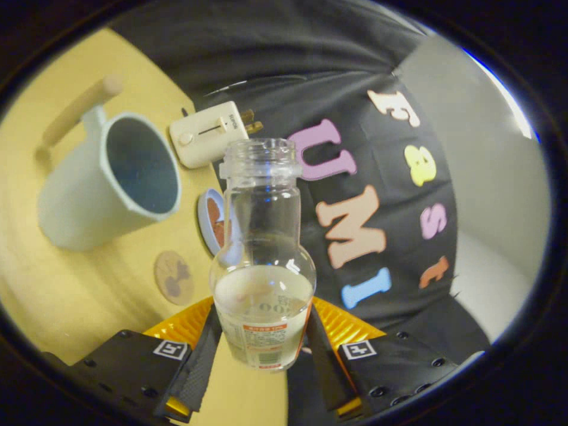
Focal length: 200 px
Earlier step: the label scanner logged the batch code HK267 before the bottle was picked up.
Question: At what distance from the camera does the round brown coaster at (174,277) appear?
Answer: ~8.2 inches

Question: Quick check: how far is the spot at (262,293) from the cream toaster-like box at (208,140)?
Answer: ~15.4 inches

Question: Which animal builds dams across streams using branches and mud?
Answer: The beaver

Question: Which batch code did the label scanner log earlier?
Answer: The label scanner logged batch code HK267.

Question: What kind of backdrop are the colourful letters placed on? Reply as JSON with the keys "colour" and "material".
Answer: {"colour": "black", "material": "fabric"}

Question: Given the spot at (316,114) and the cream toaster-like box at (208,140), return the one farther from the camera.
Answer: the spot at (316,114)

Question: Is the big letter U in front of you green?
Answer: No, the big letter U is purple.

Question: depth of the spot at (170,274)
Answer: ~8.0 inches

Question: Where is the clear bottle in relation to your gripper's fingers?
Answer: Between the two fingers

